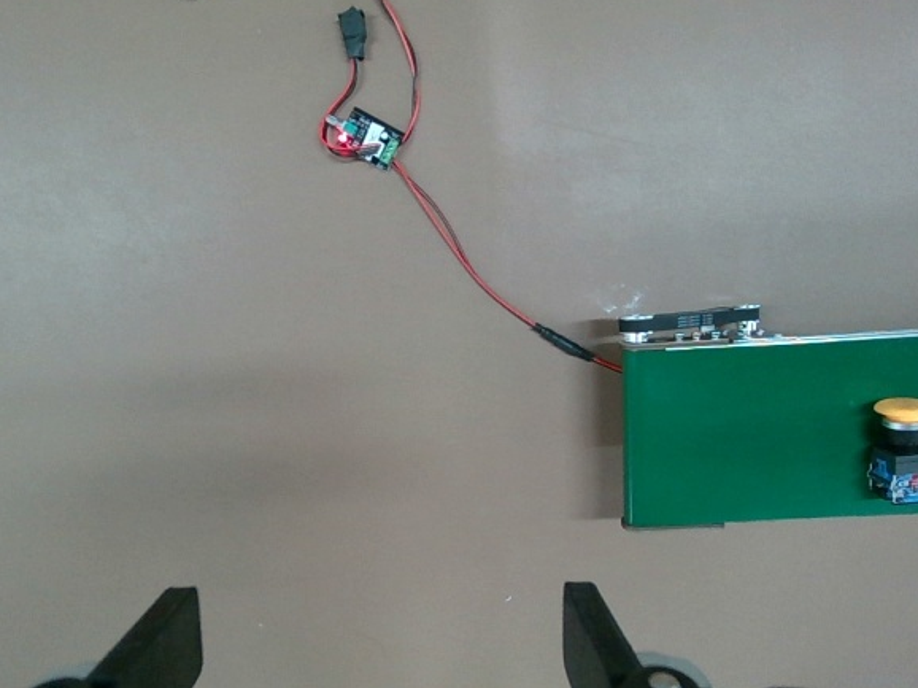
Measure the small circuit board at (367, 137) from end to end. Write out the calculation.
Physical size ≈ 5.2 cm
Edge pixels: (340, 124), (396, 152)
Size in pixels = √((396 − 340)² + (152 − 124)²) = 63 px
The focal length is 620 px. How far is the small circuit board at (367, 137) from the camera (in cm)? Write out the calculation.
Depth = focal length × physical size ÷ size in pixels = 620 × 5.2 ÷ 63 = 51.2 cm
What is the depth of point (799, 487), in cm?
49.5
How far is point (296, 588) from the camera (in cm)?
60.8
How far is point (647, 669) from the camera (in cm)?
11.3
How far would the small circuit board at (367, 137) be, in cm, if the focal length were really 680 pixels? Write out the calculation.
Depth = focal length × physical size ÷ size in pixels = 680 × 5.2 ÷ 63 = 56.1 cm
